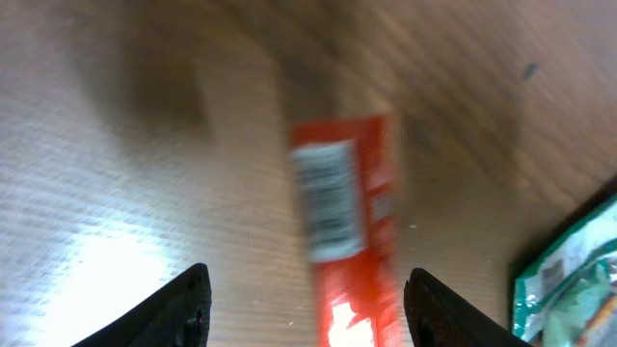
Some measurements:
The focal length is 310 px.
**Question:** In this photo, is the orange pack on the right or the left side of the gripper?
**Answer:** Right

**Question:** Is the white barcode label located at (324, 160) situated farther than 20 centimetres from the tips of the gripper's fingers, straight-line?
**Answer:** Nope

